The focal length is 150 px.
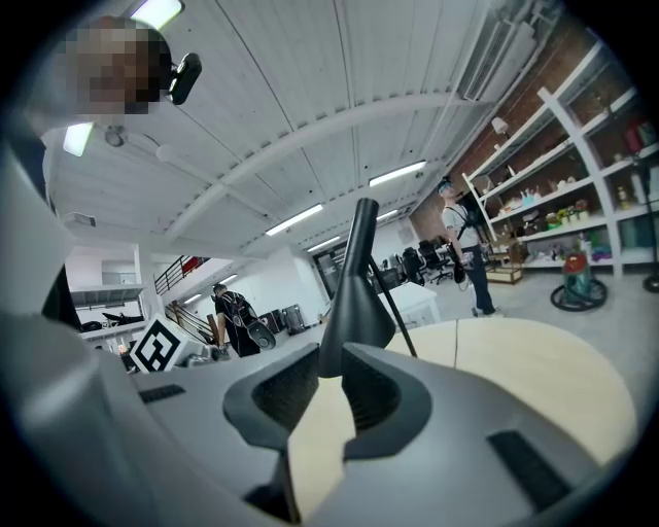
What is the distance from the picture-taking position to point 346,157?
2.186m

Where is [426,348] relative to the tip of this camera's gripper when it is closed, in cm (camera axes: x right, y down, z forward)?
(38.4, 27.6, 42.7)

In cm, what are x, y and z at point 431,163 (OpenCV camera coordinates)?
(236.7, -252.8, 295.9)

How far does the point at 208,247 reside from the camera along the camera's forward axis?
2761mm

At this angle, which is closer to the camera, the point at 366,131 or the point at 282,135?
the point at 282,135

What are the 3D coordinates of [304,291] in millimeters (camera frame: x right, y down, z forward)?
(-823, 676, 4227)

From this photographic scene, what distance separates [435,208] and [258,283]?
5.840 metres

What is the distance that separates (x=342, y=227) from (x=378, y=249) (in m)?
1.313

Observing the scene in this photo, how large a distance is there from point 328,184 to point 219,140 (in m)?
1.989

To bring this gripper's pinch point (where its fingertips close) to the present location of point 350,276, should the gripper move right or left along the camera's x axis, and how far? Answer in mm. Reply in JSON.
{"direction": "right", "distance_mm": 33}

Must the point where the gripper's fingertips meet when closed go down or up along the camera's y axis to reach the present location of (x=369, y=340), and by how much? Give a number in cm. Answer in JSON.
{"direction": "down", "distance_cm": 4.4}

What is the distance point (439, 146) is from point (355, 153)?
2019 millimetres

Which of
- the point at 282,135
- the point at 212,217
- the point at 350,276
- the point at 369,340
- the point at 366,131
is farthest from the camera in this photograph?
the point at 212,217

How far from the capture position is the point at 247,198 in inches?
85.58

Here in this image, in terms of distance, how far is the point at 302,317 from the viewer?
4.246m

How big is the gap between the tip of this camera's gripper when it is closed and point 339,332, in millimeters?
111

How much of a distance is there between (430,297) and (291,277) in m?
3.754

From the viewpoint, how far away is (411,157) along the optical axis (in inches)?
104.08

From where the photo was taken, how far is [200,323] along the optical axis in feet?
13.327

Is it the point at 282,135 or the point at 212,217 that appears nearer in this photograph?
the point at 282,135

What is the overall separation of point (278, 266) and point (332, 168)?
300.4cm

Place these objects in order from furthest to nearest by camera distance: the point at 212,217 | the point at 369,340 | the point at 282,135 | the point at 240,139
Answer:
1. the point at 212,217
2. the point at 282,135
3. the point at 240,139
4. the point at 369,340

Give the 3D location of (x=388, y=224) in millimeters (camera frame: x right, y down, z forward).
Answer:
(1756, -1370, 4723)

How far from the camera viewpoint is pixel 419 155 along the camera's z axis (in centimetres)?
262.1

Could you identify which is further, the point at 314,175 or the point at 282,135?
the point at 314,175

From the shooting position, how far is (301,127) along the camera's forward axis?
138.9cm

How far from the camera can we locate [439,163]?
293.9 cm
